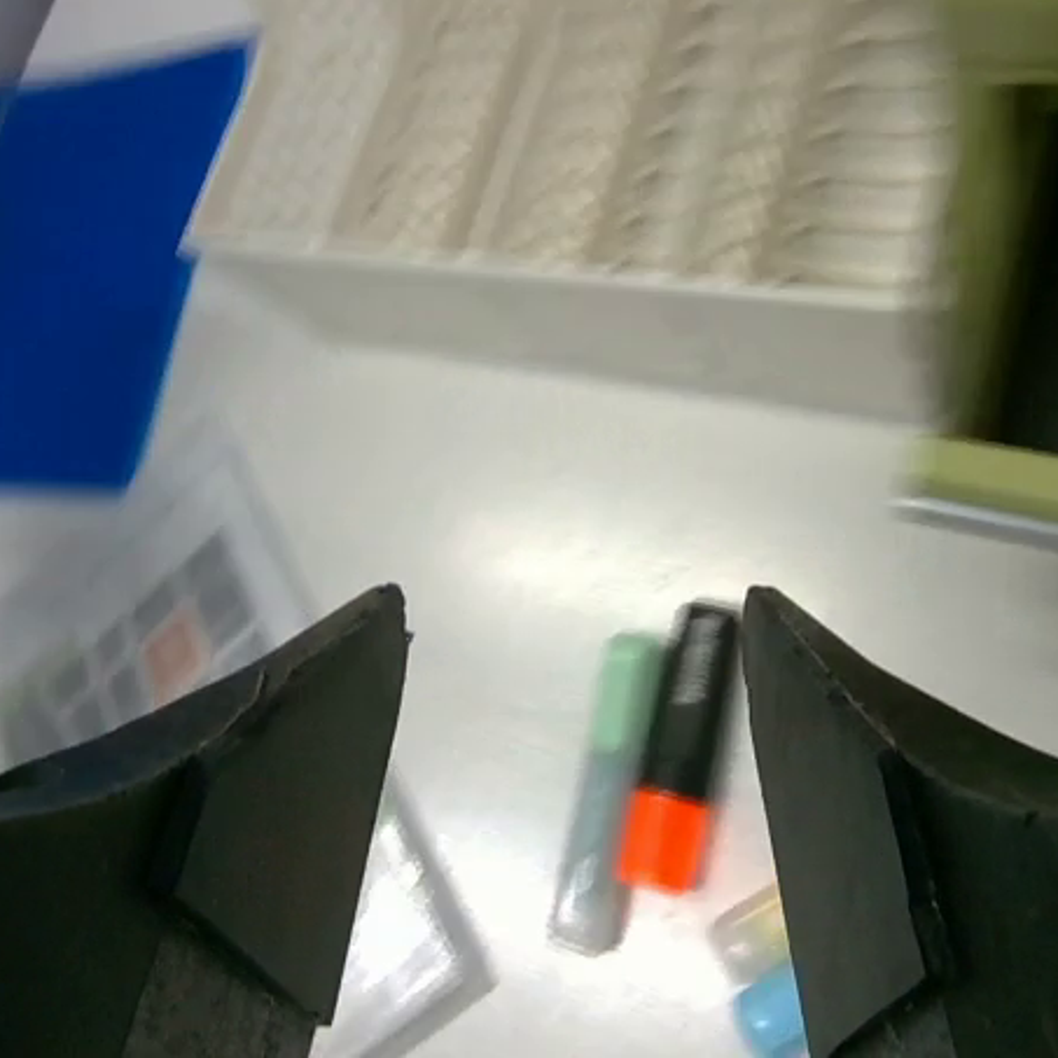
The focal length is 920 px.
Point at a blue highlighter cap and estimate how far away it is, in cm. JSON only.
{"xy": [767, 1010], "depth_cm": 30.5}
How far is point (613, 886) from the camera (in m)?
0.34
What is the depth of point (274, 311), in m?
0.49
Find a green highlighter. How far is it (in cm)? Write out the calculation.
Pixel: (587, 923)
Opposite edges: (580, 952), (645, 636)
Span in pixels = √((645 - 580)² + (952 - 636)²) = 323 px
Real span ≈ 11.8 cm
Depth = focal length · real span / span in pixels = 920 · 11.8 / 323 = 33.6 cm
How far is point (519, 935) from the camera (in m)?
0.35
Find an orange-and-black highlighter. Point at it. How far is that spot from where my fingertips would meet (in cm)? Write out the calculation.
Where the fingertips would meet: at (570, 607), depth ≈ 14.9 cm
Orange-and-black highlighter: at (669, 813), depth ≈ 32.4 cm
Ahead = object depth - fingertip depth = 32.4 - 14.9 = 17.5 cm
Right of the fingertips ≈ 2.9 cm
Down from the fingertips ≈ 9.5 cm
Straight-line distance = √(ahead² + right² + down²) = √(17.5² + 2.9² + 9.5²) = 20.1 cm
